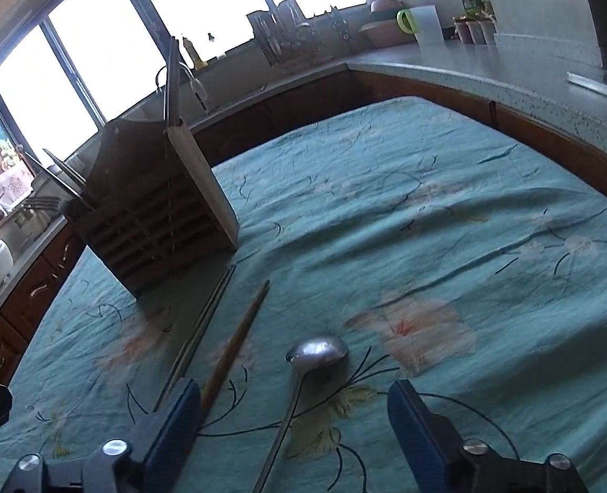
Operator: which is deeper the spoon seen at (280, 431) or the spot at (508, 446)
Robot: spoon seen at (280, 431)
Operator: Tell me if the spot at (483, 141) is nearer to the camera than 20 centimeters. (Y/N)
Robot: N
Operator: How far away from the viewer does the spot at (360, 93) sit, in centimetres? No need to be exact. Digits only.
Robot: 114
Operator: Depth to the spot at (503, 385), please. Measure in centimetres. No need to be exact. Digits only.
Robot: 12
